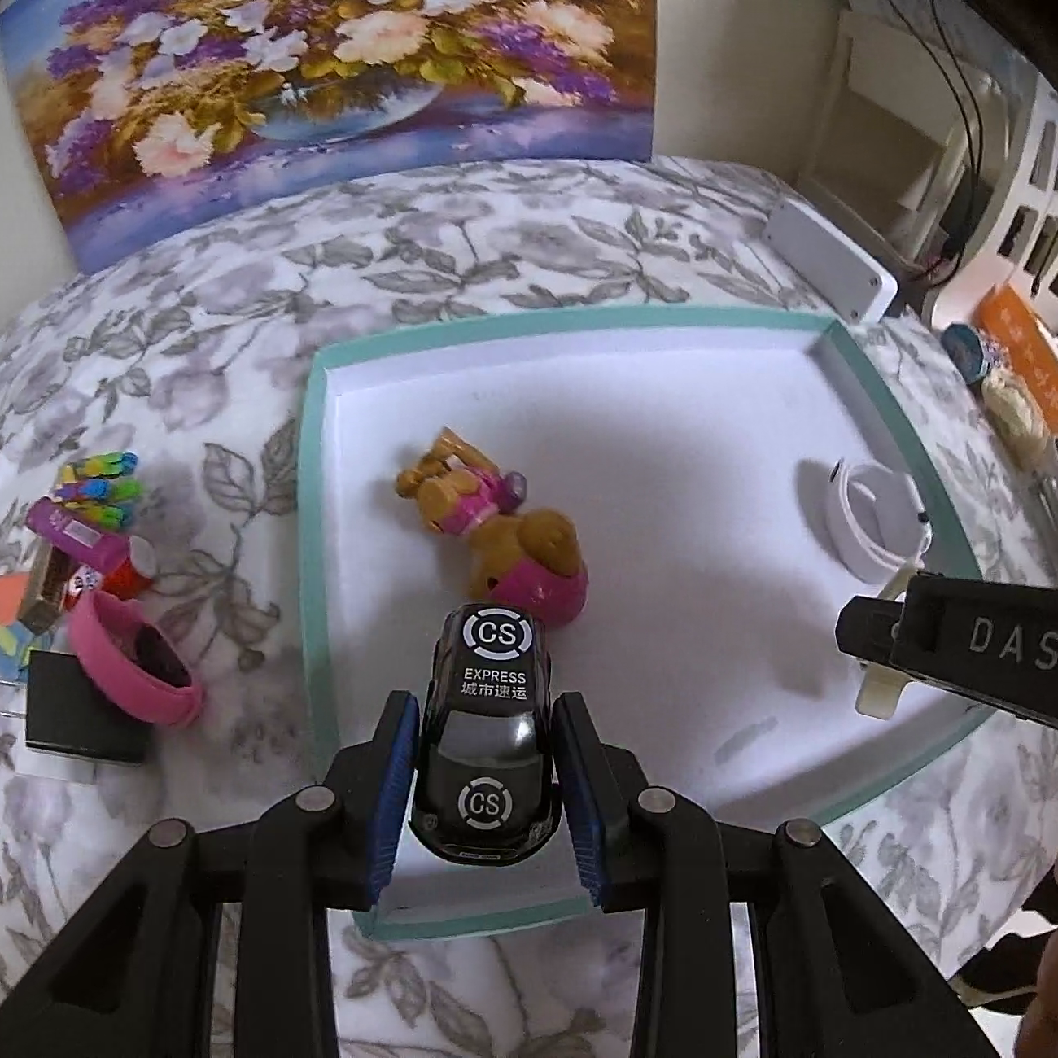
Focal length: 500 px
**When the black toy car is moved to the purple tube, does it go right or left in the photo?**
left

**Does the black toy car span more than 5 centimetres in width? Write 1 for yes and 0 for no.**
0

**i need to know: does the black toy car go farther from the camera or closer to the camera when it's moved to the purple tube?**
farther

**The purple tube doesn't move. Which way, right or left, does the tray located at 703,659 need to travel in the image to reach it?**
left

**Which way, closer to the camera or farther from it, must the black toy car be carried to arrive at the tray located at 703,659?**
farther

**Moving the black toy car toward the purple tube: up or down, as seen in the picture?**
up

